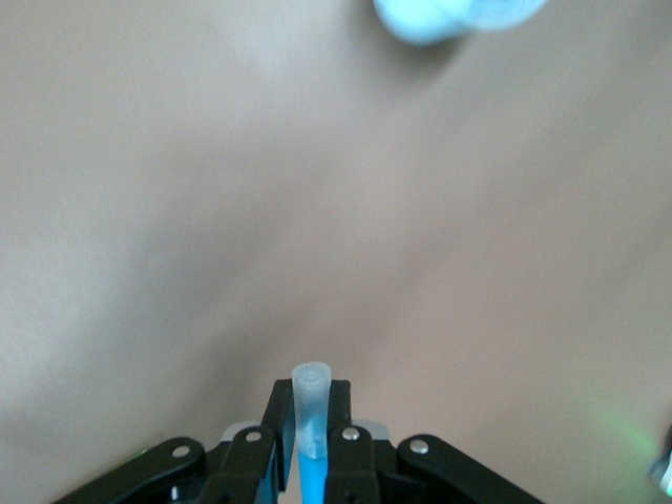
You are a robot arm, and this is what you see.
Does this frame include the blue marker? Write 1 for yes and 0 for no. 1
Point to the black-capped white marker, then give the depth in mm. no black-capped white marker in view
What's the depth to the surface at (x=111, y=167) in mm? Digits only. 297
